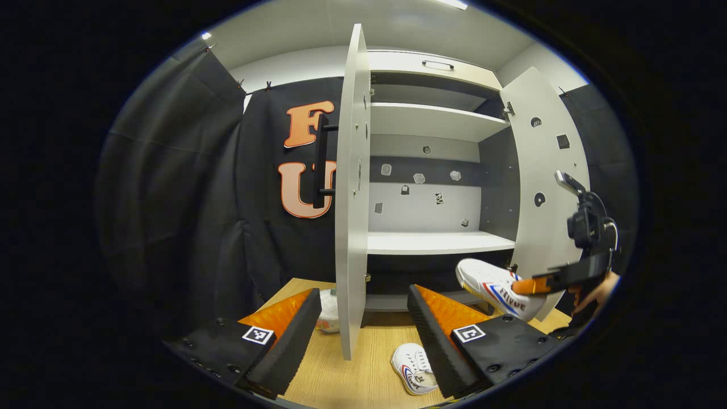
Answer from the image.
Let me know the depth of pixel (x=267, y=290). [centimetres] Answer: 84.9 centimetres.
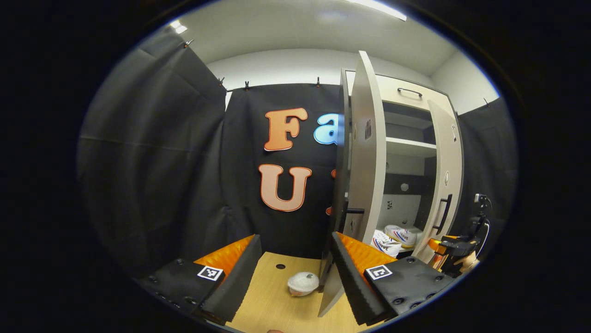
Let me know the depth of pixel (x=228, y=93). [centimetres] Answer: 92.0 centimetres.
